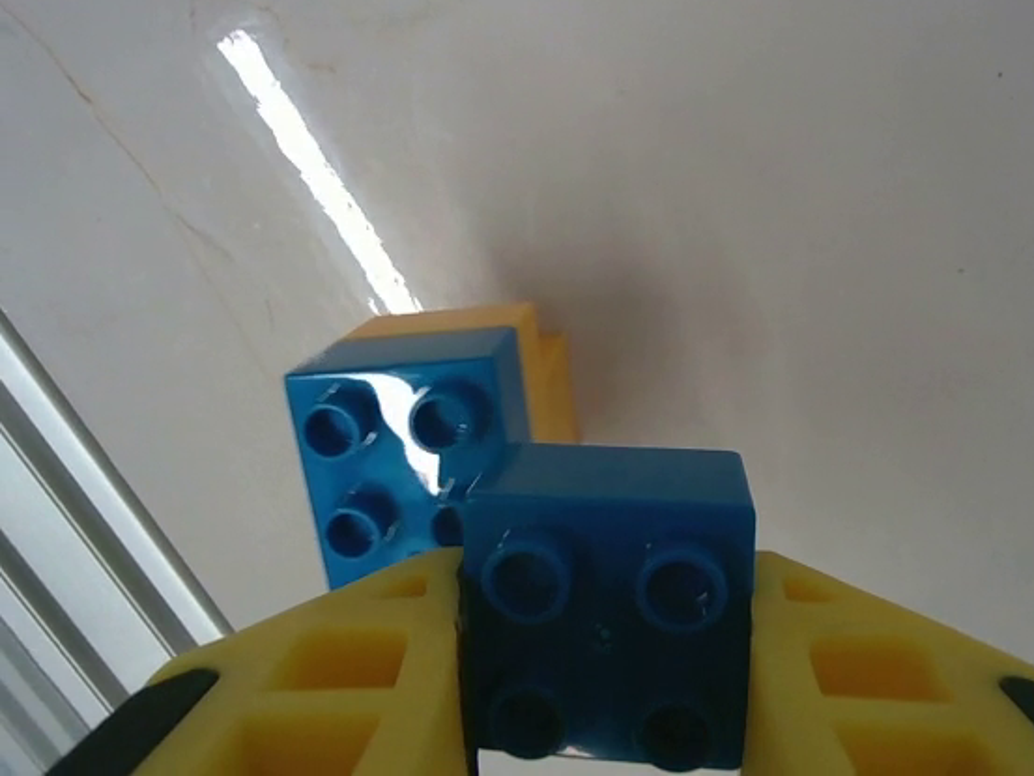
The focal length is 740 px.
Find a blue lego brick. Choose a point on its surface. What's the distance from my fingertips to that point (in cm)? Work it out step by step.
Where the fingertips would meet: pixel (605, 590), depth ≈ 9.4 cm
Blue lego brick: pixel (608, 565), depth ≈ 7.6 cm
Forward = object depth − fingertip depth = 7.6 − 9.4 = -1.8 cm
Right of the fingertips ≈ 0.0 cm
Down from the fingertips ≈ -0.9 cm
Straight-line distance = √(forward² + right² + down²) = √((-1.8)² + 0.0² + (-0.9)²) = 2.0 cm
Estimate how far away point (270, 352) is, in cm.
18.7
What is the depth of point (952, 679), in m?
0.063
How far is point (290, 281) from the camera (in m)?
0.182
